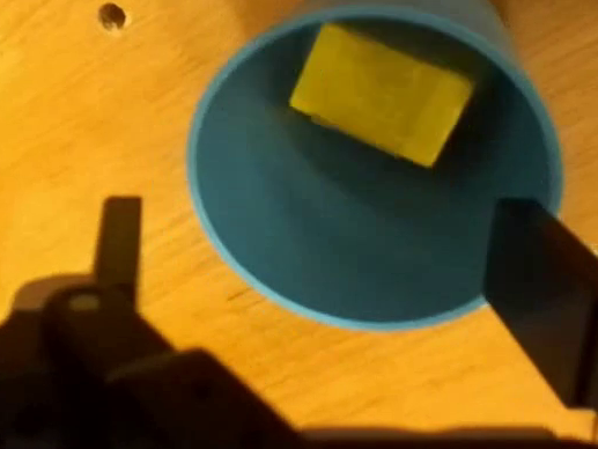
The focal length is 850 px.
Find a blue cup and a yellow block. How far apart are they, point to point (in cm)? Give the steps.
Blue cup: pixel (359, 259), depth ≈ 20.1 cm
Yellow block: pixel (383, 94), depth ≈ 19.4 cm
Offset in the image plane ≈ 3.9 cm
Depth offset = 20.1 − 19.4 = 0.7 cm
Straight-line distance = √(offset in the image plane² + depth offset²) = √(3.9² + 0.7²) = 4.0 cm
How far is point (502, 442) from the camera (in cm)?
9.6
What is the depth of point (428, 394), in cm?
31.0
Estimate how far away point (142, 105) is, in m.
0.30
